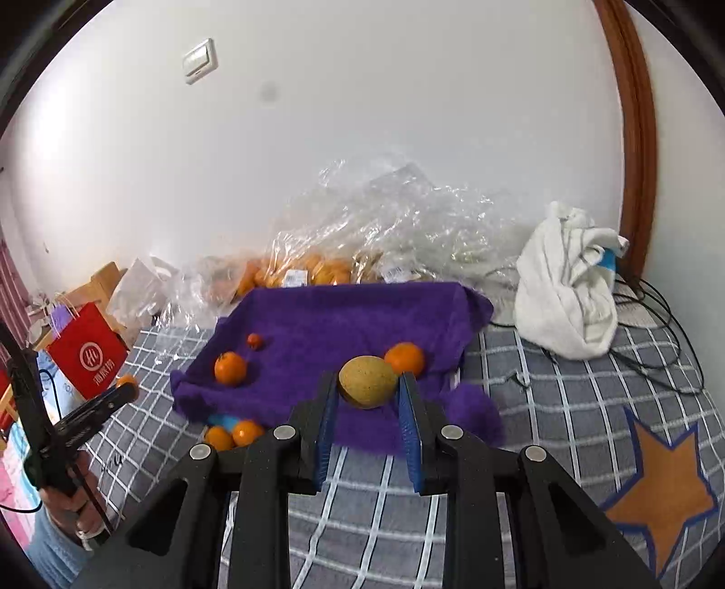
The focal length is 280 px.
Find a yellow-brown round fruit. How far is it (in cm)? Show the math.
Location: (368, 381)
Edges: (340, 382), (397, 382)
Size in pixels = 397 - 340 = 57 px
Actual size ~ 2.3 cm
Depth = focal length * actual size / size in pixels = 280 * 2.3 / 57 = 11.3 cm
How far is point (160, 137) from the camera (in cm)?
42.5
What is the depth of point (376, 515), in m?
0.173
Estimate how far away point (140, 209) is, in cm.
55.4
